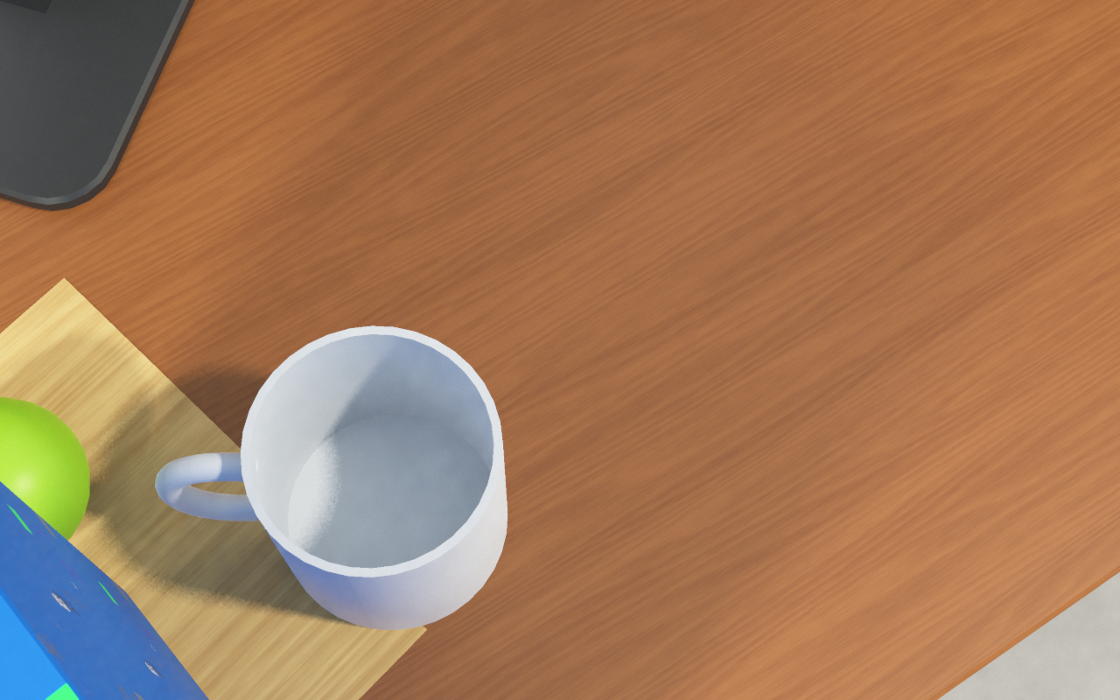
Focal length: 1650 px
For point 139,639 versus point 438,439, the deeper object is point 438,439.
From the viewpoint of this photo, point 307,484 is 64.2 centimetres away.
Seen from the camera, point 73,501 lies at a depth of 60.4 centimetres.
The depth at point 439,357 is 57.2 centimetres.
The camera's distance to the mug at pixel 367,476 comes out to 64.3 centimetres.
